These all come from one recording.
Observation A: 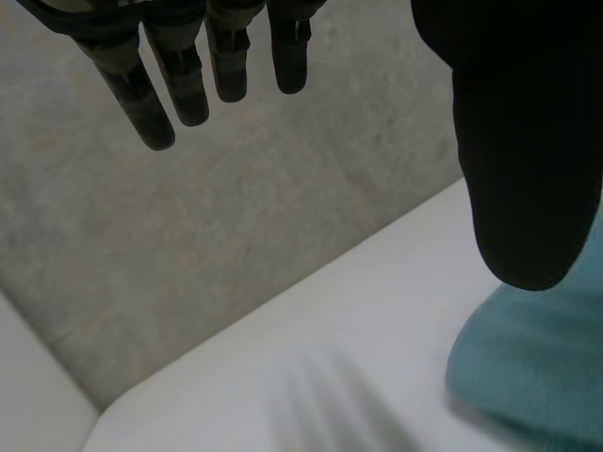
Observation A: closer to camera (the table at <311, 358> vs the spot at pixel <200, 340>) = The table at <311, 358>.
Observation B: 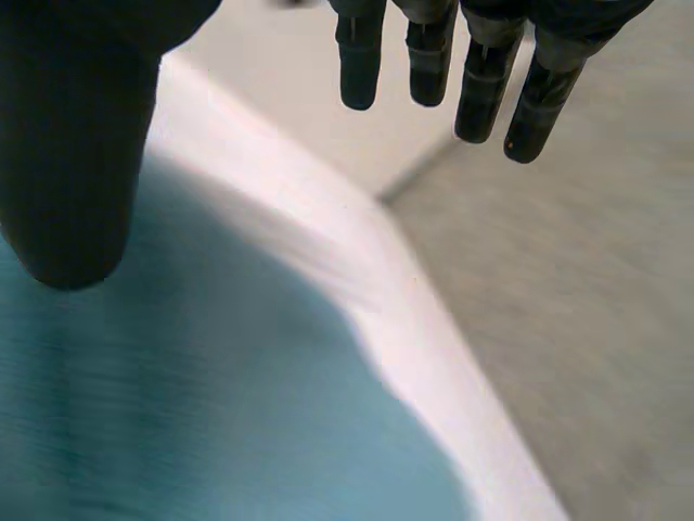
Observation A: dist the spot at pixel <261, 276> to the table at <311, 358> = 26 cm.
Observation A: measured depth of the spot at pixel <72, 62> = 56 cm.
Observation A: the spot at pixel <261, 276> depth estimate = 67 cm.
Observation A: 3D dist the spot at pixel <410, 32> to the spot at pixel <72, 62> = 57 cm.
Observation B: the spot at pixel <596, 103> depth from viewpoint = 68 cm.
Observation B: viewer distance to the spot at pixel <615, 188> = 62 cm.
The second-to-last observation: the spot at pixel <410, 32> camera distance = 68 cm.
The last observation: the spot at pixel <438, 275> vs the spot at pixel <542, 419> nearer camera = The spot at pixel <542, 419>.
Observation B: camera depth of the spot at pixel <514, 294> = 67 cm.
